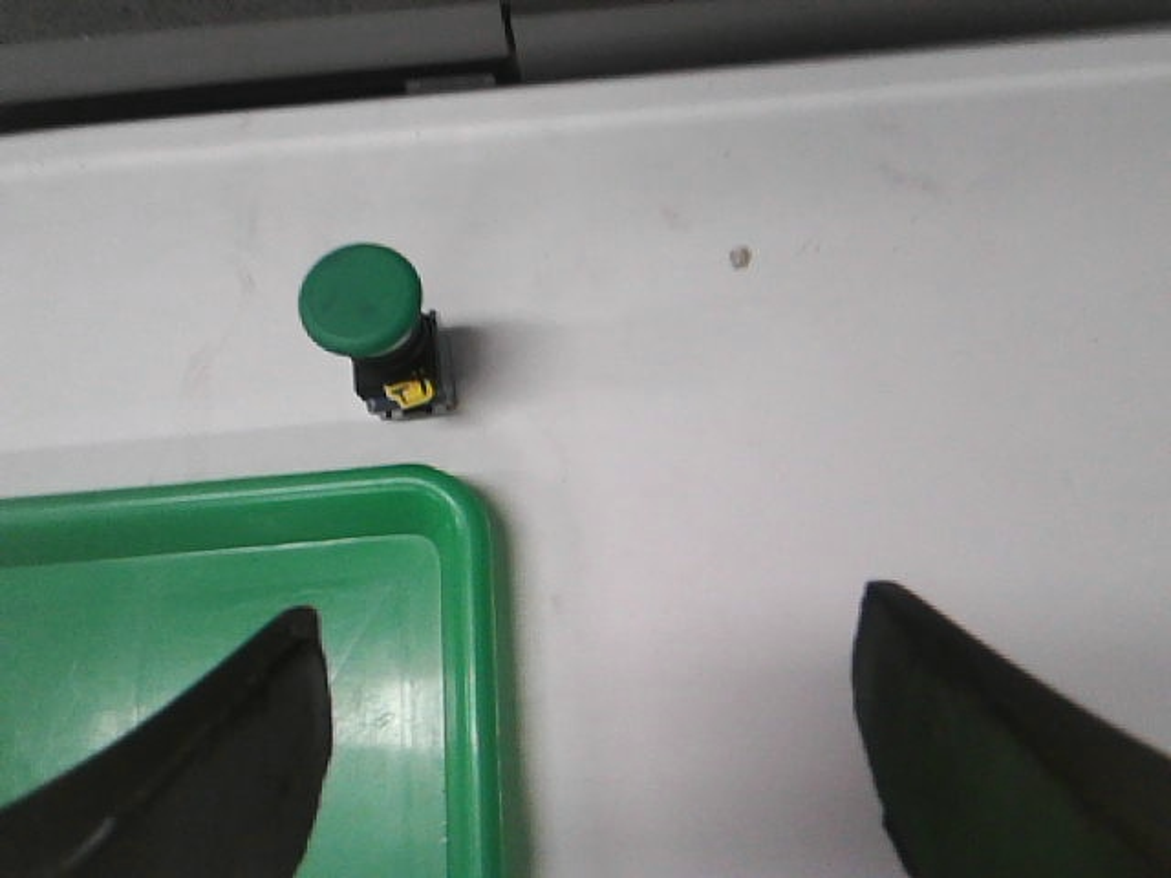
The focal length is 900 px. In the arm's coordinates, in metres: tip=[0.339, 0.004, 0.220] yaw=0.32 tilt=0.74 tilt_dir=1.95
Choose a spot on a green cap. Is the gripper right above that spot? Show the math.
Green cap: at (359, 302)
Spot straight below the gripper: (635, 735)
Offset right in the image ≈ -0.078 m
Offset up in the image ≈ 0.123 m
Image right, in the arm's axes = (cos(yaw), sin(yaw)) = (cos(0.32), sin(0.32)) = (0.949, 0.315)
Image up, in the arm's axes = (-sin(yaw), cos(yaw)) = (-0.315, 0.949)
Move = offset right × image right + offset up × image up = -0.078 × (0.949, 0.315) + 0.123 × (-0.315, 0.949) = (-0.113, 0.092) m
Target = tip + move = (0.339, 0.004) + (-0.113, 0.092) = (0.226, 0.096) m
Length of the move = √((-0.113)² + 0.092²) = 0.146 m
Lined up (within 0.02 m)? 0.146 ≥ 0.02, so no
